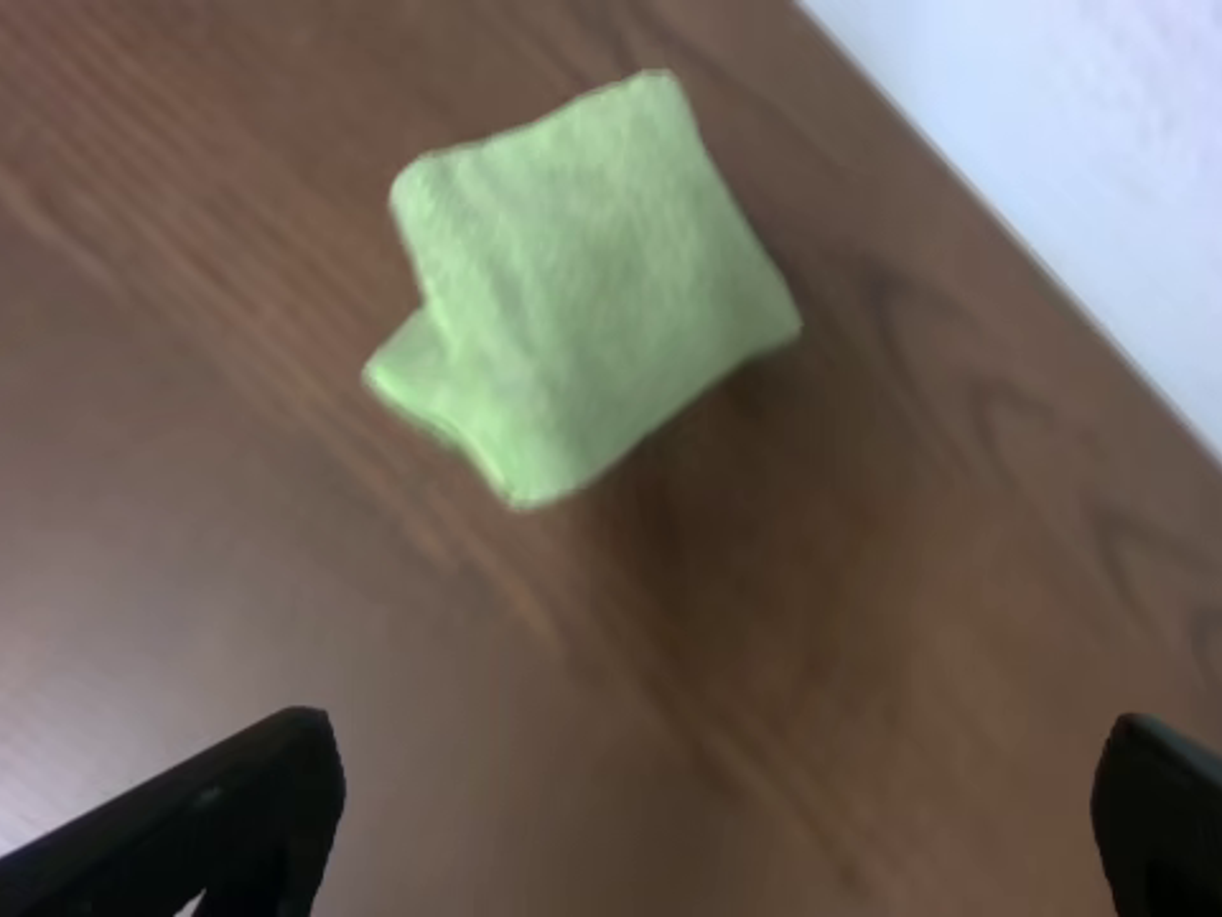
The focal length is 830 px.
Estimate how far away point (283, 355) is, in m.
0.324
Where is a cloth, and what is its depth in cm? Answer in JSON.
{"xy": [604, 291], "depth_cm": 34.7}
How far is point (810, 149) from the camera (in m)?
0.445
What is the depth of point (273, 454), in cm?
31.6
